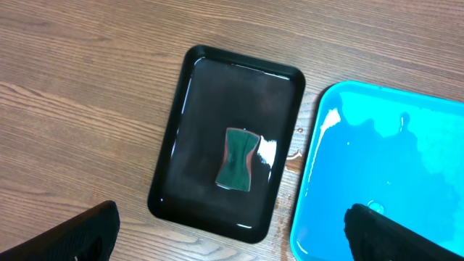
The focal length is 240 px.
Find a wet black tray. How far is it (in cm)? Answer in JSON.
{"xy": [239, 93], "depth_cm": 38.9}
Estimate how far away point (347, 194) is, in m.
0.38
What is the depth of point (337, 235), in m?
0.38
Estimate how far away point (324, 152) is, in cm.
38.2
